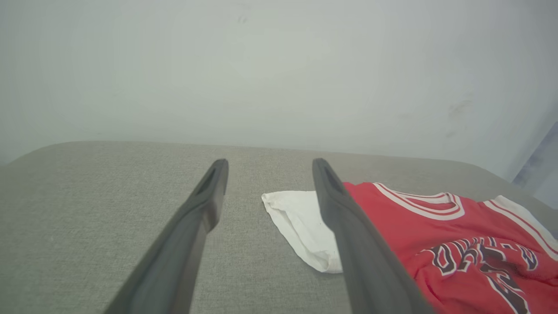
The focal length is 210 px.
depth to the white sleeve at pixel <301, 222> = 10.8 in
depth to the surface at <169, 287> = 2.1 in
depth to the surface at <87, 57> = 19.0 in
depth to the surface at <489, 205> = 14.0 in
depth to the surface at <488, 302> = 7.1 in
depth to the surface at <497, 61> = 25.2 in
